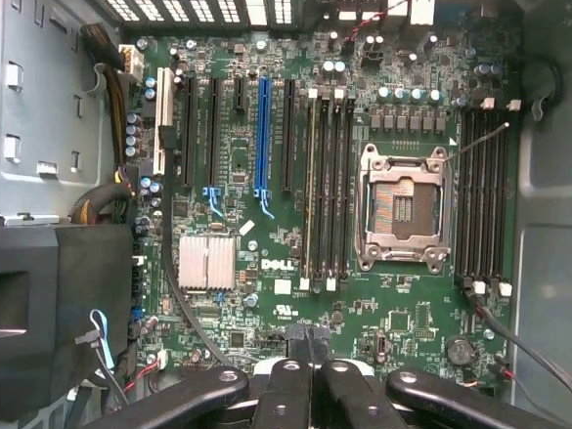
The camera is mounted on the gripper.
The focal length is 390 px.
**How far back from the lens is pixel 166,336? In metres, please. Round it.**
about 0.32 m

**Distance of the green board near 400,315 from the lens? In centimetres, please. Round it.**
about 32 cm

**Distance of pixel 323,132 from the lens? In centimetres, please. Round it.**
about 31 cm

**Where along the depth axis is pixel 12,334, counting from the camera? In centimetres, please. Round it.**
about 19 cm

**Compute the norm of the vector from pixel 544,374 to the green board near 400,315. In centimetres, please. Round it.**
about 11 cm

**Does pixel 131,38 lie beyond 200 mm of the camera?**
yes

